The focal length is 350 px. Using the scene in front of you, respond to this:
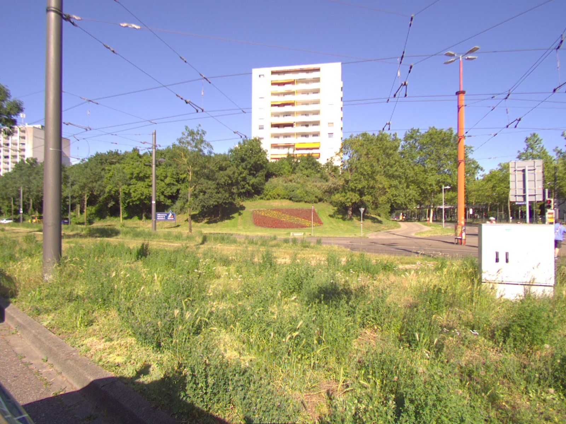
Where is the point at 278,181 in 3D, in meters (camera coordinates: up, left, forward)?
(4.86, 0.66, 57.04)

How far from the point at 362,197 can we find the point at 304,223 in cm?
877

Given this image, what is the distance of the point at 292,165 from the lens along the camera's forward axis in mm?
63374

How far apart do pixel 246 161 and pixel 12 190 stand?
132 ft

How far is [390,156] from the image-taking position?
7419cm

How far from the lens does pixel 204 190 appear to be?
1693 inches

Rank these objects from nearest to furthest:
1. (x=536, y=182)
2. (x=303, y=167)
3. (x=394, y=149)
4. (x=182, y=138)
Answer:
(x=182, y=138) → (x=536, y=182) → (x=303, y=167) → (x=394, y=149)

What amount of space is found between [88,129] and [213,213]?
35616 mm

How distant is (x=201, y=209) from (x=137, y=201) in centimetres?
984

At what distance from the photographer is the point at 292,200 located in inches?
2111

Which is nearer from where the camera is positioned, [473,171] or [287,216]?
[287,216]

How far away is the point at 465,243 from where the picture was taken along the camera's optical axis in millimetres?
24093

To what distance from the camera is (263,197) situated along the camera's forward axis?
54272 mm

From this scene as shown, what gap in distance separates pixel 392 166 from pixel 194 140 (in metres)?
54.5

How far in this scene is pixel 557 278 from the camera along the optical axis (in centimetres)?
635

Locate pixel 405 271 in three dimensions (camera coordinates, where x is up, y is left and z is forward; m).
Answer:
(-1.58, -3.35, 9.81)

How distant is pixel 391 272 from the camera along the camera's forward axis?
9401 millimetres

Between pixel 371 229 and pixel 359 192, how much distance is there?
513cm

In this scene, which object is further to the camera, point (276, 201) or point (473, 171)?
point (473, 171)

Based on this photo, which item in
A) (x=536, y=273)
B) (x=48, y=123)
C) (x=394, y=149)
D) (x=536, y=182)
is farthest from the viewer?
(x=394, y=149)

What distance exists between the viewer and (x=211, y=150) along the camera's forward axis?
24787 mm

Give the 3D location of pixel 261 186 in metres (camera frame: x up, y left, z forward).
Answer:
(3.95, 3.38, 56.25)

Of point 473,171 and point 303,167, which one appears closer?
point 303,167
